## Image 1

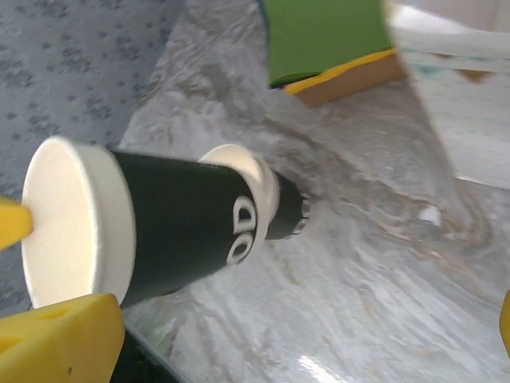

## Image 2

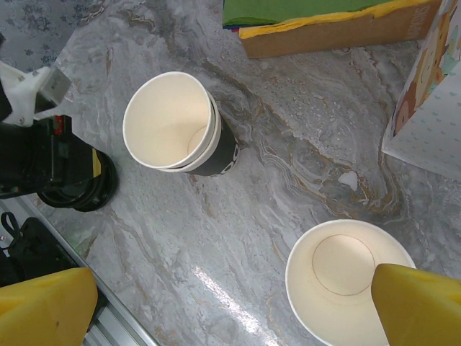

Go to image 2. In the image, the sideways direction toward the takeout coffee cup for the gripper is right.
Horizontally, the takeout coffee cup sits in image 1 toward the left.
